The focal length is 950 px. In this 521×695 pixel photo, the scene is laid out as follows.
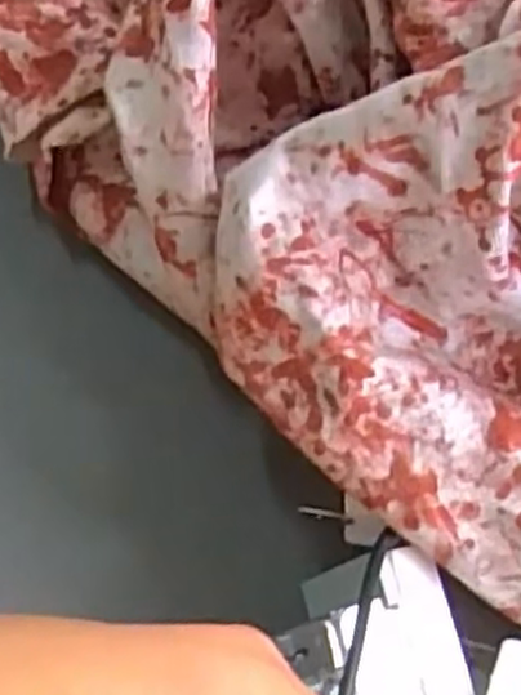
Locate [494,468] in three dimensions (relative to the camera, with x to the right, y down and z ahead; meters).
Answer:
(0.045, 0.024, 0.182)

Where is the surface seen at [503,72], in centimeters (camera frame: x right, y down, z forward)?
(4.2, -4.7, 16.0)

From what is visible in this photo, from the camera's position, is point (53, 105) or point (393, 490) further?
point (53, 105)

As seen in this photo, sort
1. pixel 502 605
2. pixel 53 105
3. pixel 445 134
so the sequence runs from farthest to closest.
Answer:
1. pixel 53 105
2. pixel 502 605
3. pixel 445 134

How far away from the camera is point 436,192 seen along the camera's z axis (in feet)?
0.561

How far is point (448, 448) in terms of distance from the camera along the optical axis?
0.183m

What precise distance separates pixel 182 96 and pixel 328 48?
0.128ft

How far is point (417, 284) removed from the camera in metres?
0.189

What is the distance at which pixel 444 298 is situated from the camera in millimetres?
188

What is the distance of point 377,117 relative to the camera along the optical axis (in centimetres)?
17.1

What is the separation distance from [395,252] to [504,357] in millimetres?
38

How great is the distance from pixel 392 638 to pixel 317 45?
0.429 feet

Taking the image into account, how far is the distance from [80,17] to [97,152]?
33 mm

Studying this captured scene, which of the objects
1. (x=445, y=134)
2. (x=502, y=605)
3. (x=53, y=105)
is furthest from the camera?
(x=53, y=105)

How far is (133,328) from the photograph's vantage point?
0.779 ft

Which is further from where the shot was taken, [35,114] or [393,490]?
[35,114]

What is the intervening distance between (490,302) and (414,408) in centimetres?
2.6

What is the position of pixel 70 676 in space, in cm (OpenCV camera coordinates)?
(-2.3, 4.1, 12.5)

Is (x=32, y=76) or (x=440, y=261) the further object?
(x=32, y=76)

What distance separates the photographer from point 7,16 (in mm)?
239

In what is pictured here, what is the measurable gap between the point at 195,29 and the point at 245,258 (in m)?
0.054

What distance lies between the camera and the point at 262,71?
0.229 meters

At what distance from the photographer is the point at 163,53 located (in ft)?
0.674
